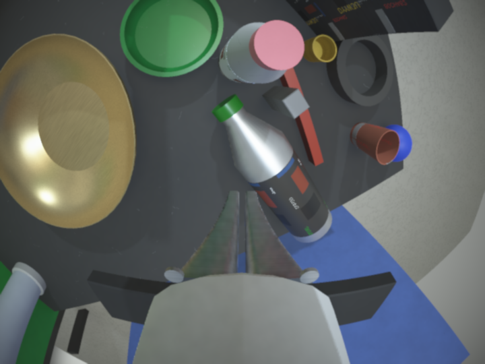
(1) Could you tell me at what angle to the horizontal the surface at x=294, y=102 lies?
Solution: 0 deg.
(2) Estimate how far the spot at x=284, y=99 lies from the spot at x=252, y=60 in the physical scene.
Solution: 2.7 in.
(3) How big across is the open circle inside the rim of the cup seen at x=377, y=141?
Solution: 1.7 in.
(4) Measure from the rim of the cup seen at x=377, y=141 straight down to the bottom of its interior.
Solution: 2.2 in.
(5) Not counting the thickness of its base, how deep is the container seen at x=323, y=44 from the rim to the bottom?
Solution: 1.1 in.
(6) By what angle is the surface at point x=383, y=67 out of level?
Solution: 89 deg.
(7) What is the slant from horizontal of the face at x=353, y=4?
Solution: 90 deg.
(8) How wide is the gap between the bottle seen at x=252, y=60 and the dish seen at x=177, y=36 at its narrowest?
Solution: 0.2 in.
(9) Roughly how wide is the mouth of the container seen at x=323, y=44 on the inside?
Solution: 1.1 in.
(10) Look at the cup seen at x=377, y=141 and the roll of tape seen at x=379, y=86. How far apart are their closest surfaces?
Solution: 1.0 in.
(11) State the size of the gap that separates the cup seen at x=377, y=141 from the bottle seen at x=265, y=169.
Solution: 3.3 in.
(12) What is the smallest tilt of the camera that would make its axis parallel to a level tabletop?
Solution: 62 deg.
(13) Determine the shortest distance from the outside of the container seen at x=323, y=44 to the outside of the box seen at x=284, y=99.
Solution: 2.1 in.
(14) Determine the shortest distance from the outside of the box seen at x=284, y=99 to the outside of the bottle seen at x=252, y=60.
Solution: 0.9 in.
